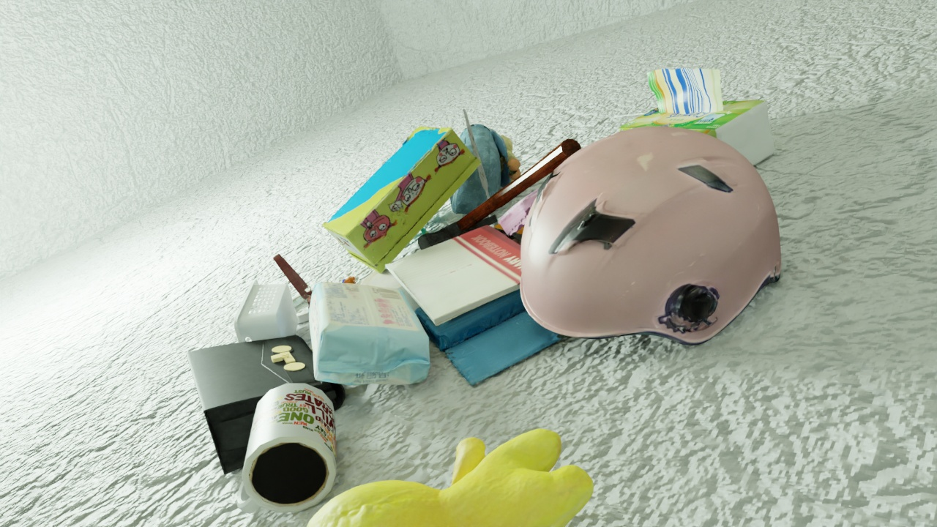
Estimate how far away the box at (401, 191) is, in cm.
97.7
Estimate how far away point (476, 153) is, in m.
1.001
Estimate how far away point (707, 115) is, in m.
0.881
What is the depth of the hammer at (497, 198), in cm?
90.2
